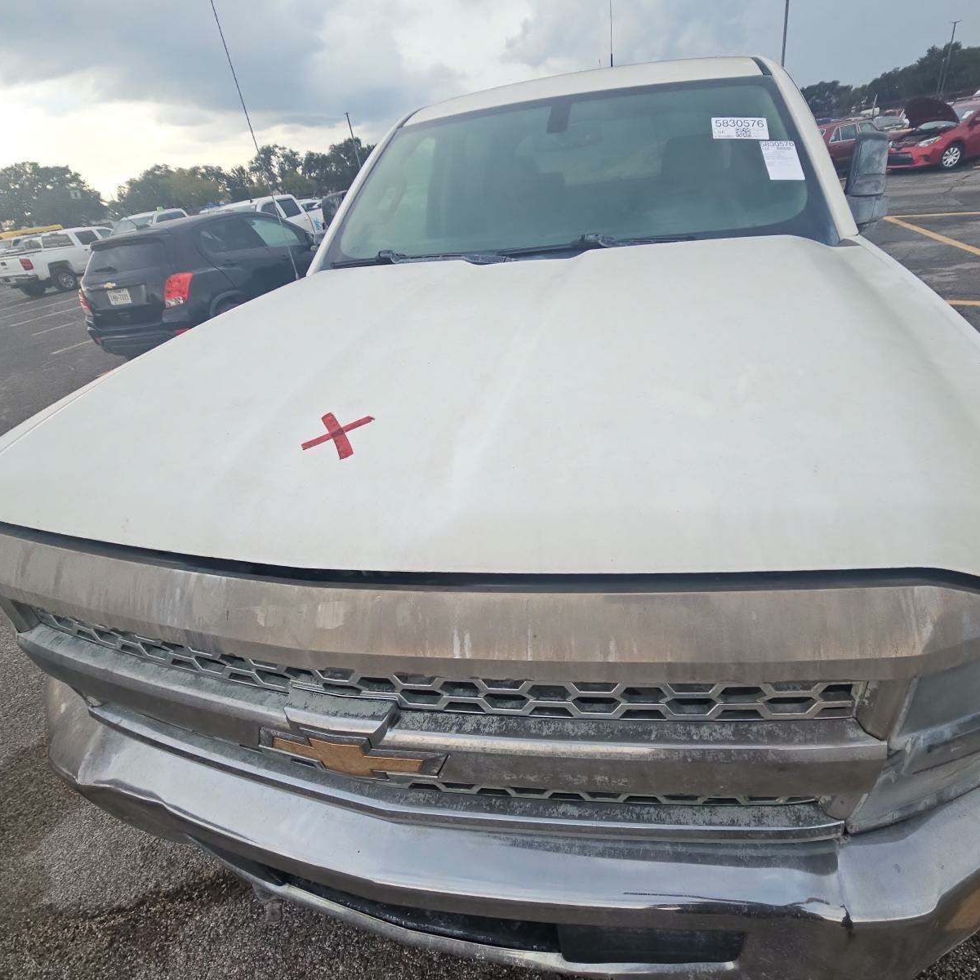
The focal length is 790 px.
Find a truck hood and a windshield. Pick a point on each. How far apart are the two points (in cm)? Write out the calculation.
Truck hood: at (575, 426), depth ≈ 135.1 cm
Windshield: at (590, 173), depth ≈ 249.4 cm
Gap in the image plane ≈ 90.5 cm
Depth gap = 249.4 − 135.1 = 114.3 cm
Total distance = √(gap in the image plane² + depth gap²) = √(90.5² + 114.3²) = 145.8 cm
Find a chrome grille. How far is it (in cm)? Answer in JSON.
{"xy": [490, 694], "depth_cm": 125.6}
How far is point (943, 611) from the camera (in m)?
1.10
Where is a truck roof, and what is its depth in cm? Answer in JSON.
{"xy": [593, 84], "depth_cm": 273.9}
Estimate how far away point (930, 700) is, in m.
1.16
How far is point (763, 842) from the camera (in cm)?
125.6
